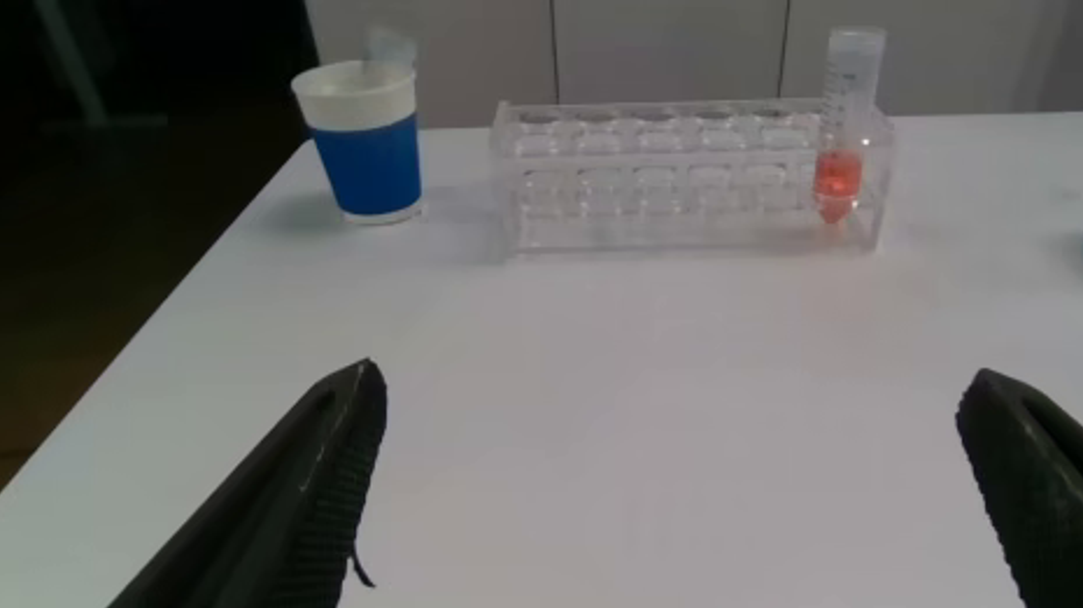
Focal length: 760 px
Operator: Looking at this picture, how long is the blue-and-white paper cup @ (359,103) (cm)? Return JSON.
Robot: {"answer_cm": 10.7}
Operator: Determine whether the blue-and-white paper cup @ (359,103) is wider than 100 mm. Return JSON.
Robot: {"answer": false}
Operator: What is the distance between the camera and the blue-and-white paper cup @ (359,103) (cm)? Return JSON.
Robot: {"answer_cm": 46.1}
